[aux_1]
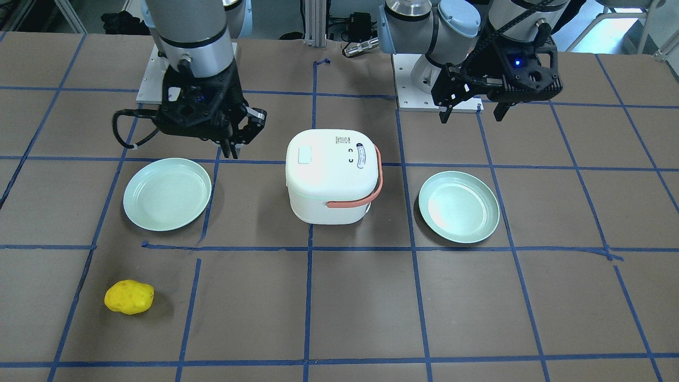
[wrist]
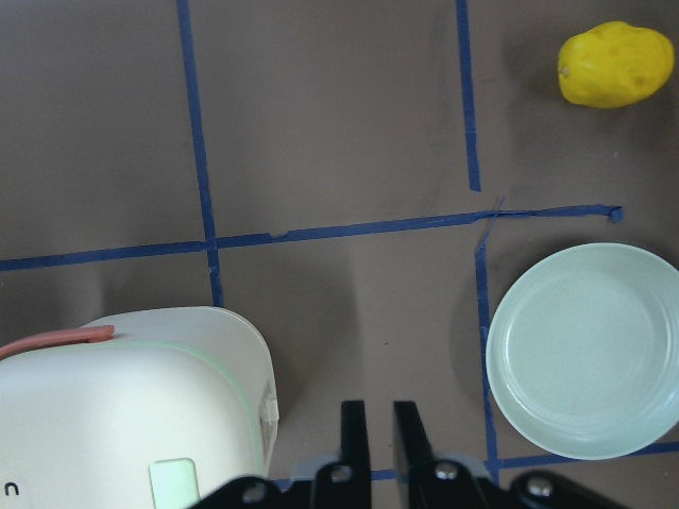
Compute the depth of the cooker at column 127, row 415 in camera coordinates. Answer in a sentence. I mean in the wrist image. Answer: By my estimate, the cooker at column 127, row 415 is 277 millimeters from the camera.
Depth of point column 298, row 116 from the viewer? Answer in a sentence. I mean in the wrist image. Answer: The camera's distance to point column 298, row 116 comes out to 436 millimeters.
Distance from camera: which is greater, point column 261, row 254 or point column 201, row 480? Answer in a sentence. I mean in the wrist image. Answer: When point column 261, row 254 and point column 201, row 480 are compared by camera distance, the farther is point column 261, row 254.
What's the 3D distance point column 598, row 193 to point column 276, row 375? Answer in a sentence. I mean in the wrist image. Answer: A straight line from point column 598, row 193 to point column 276, row 375 would be 341 millimeters long.
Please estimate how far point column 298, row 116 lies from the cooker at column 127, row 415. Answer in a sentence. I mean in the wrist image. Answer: The Euclidean distance from point column 298, row 116 to the cooker at column 127, row 415 measures 278 millimeters.
